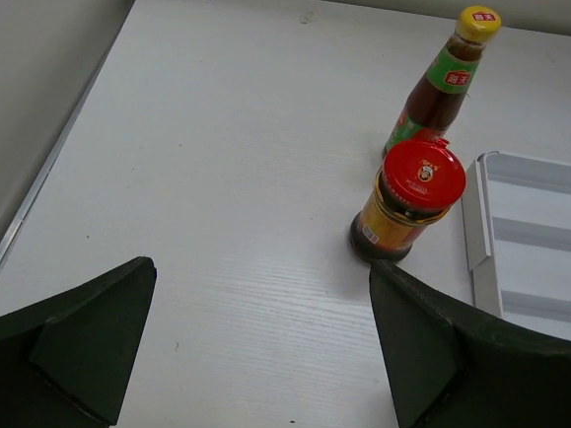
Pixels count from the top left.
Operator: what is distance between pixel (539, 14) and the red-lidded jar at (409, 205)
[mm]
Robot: 541 mm.
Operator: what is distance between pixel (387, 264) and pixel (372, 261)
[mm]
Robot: 272 mm.
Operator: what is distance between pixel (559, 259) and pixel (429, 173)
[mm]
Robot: 237 mm.
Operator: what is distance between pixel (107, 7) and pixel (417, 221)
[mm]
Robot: 556 mm.
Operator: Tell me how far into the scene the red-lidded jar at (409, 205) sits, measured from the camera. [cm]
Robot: 29.9 cm.
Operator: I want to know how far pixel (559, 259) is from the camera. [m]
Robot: 0.426 m.
